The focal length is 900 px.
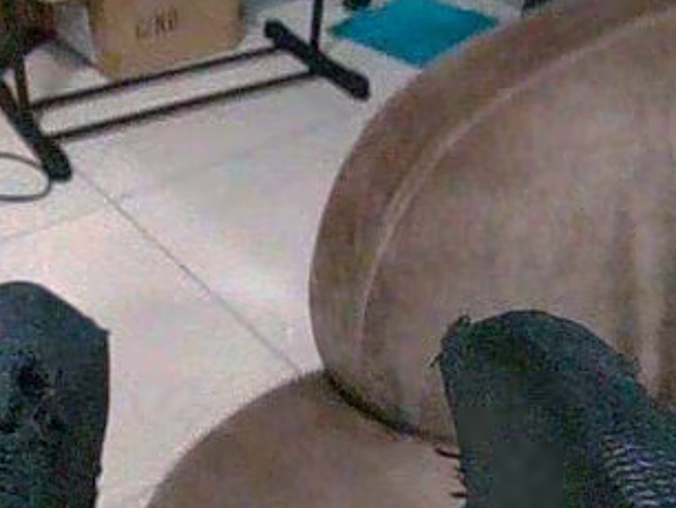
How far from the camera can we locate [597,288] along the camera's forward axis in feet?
1.983

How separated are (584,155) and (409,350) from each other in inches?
6.58

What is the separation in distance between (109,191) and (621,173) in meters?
1.095

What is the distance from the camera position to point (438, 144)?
58.6cm

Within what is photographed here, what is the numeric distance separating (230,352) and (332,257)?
2.105ft

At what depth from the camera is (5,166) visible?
1.554 metres

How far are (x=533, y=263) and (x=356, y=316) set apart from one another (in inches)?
4.71

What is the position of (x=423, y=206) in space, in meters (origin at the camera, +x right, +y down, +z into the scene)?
(0.053, -0.030, 0.587)

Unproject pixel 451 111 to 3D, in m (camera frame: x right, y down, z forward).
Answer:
(0.071, -0.091, 0.590)

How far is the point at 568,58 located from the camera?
0.585 meters

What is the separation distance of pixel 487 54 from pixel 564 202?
110 millimetres

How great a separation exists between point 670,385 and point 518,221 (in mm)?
155

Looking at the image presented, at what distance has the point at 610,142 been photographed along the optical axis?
1.905ft

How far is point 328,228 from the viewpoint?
2.068 ft

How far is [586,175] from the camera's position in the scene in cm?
58.3

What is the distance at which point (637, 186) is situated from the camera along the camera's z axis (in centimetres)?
58.5

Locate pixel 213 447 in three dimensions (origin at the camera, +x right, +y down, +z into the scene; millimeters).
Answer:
(-91, 141, 644)

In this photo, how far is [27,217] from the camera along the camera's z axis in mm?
1442
